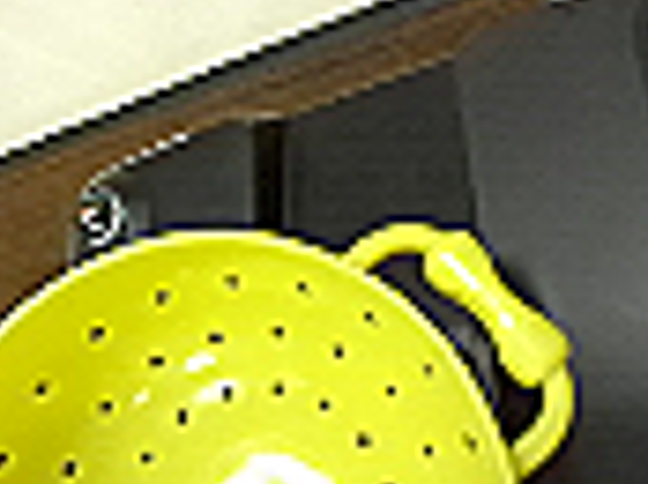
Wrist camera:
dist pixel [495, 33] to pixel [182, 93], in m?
roughly 0.512 metres

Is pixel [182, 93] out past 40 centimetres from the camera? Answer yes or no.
yes

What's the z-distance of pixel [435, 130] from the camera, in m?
Close to 0.533 metres.

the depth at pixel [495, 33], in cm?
47.0 centimetres, roughly.

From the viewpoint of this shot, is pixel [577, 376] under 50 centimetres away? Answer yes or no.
yes

